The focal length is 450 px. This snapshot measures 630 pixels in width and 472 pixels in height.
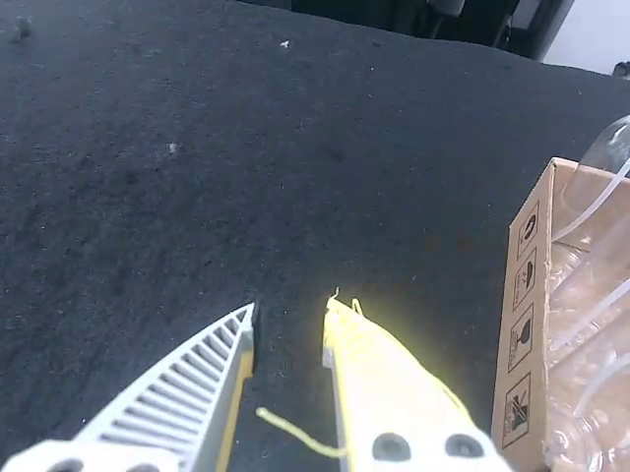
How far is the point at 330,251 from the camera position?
0.773 feet

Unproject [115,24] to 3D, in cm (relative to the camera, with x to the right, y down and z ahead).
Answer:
(-15.1, -16.5, 36.0)

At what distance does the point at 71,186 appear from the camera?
0.828 ft

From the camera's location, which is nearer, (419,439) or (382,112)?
(419,439)

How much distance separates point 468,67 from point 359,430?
33.7cm

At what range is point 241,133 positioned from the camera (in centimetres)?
28.8

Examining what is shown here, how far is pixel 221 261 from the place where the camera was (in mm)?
228

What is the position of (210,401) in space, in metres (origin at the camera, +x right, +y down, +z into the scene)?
(-0.019, 0.034, 0.089)

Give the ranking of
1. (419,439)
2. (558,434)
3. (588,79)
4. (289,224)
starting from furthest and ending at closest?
(588,79), (289,224), (558,434), (419,439)

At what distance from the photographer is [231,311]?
21.0 centimetres

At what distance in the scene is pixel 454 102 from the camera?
322mm

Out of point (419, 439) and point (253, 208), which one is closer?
point (419, 439)

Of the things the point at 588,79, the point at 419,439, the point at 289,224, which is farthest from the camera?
the point at 588,79

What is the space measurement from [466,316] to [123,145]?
0.219 meters

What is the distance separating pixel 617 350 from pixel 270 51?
0.968 feet

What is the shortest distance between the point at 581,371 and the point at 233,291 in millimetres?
161

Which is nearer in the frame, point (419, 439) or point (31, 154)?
point (419, 439)

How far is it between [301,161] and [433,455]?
0.219m

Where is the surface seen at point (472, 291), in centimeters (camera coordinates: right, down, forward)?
(8.5, 3.1, 22.6)

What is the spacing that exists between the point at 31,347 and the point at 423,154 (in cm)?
23.7

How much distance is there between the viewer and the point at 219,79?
1.060 feet

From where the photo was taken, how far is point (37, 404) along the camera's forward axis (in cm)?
18.0

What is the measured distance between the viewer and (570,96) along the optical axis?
0.335 meters
